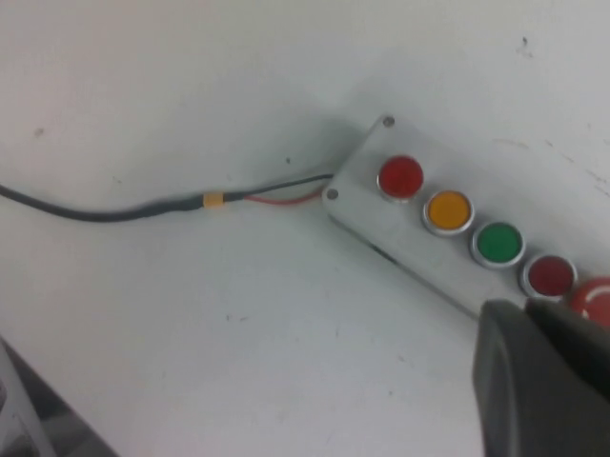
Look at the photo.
From the camera's viewpoint, the closer of the surface at (418, 111) and the dark red button near (550, 275) is the dark red button near (550, 275).
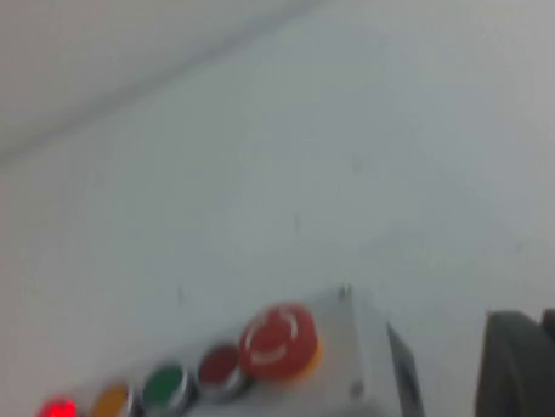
From the camera's viewpoint, the closer of the surface at (312, 197) and the big red mushroom button near (279, 341) is the big red mushroom button near (279, 341).
